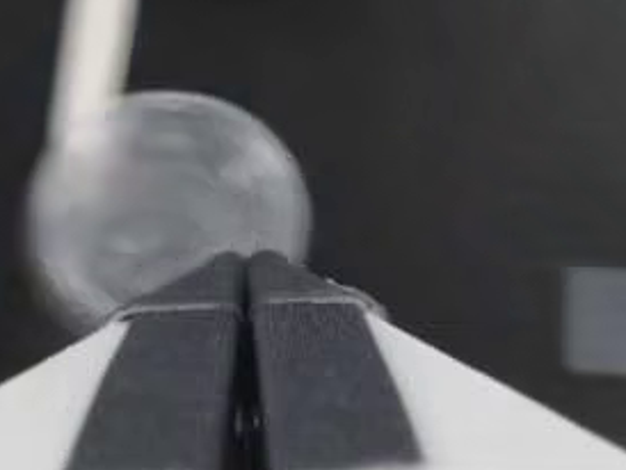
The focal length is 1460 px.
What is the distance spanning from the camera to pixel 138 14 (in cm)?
27.9

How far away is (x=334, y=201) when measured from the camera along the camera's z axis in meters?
0.27

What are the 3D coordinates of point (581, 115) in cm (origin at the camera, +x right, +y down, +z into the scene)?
(5.3, -2.4, 28.9)

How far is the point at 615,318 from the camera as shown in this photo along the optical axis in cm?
27.7

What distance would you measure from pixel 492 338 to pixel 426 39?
61 mm

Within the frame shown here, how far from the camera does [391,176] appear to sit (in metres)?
0.28

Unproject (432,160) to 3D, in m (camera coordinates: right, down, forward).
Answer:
(0.023, -0.014, 0.280)

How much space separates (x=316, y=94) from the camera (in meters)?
0.28

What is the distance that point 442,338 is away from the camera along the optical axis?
0.27m

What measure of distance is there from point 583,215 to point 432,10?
1.98 inches

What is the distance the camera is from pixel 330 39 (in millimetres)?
284

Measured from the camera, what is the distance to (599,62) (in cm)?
29.3

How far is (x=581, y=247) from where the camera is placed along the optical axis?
0.28 m

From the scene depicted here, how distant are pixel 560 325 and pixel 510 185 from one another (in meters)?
0.03

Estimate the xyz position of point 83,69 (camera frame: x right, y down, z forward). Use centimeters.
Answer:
(-4.3, -3.1, 27.3)

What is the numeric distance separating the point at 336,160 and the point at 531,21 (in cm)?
5.1
